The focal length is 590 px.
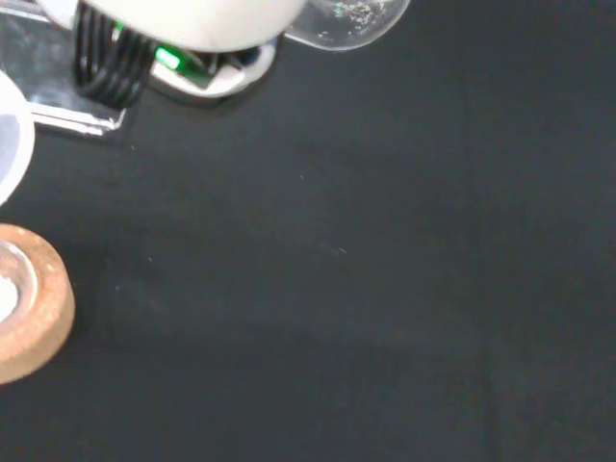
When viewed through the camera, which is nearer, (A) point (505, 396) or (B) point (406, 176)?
(A) point (505, 396)

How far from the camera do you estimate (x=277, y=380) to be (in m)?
0.343

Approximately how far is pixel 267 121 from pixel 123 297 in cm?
16.9

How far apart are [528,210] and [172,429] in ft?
0.968

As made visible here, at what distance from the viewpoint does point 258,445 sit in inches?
12.75

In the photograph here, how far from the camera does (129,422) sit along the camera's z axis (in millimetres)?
317

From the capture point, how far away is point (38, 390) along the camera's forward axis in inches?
12.50

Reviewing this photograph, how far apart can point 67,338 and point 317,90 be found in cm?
25.8

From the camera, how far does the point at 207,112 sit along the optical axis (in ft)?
1.420

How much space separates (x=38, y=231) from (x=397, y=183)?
0.242 metres

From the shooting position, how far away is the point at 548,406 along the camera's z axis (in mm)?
367

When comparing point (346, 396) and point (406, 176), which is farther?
point (406, 176)

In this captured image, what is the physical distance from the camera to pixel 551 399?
37.0 centimetres

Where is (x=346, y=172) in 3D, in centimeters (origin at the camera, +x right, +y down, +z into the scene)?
(2.6, -4.3, 42.7)

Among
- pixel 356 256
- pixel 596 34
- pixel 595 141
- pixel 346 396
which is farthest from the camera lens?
pixel 596 34

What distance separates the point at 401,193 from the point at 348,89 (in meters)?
0.104

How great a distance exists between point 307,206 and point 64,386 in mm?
186

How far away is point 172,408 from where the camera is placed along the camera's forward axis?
1.066ft

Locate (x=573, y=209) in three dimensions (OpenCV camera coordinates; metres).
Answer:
(0.200, -0.017, 0.453)

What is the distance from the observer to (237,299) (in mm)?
363

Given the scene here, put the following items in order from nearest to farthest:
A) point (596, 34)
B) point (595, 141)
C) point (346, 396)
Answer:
point (346, 396) < point (595, 141) < point (596, 34)

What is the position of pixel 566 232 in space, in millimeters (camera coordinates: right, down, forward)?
(190, 0, 440)
